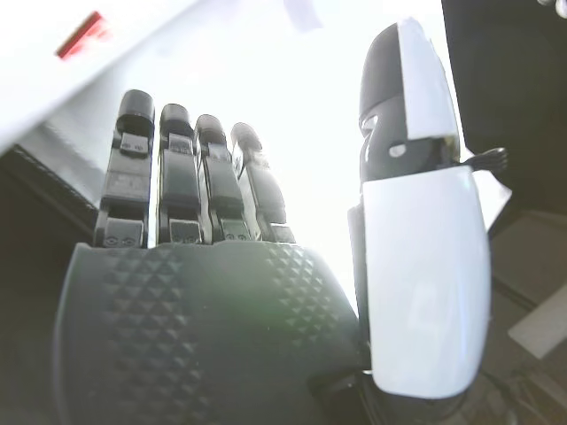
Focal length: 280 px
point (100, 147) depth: 0.387 m
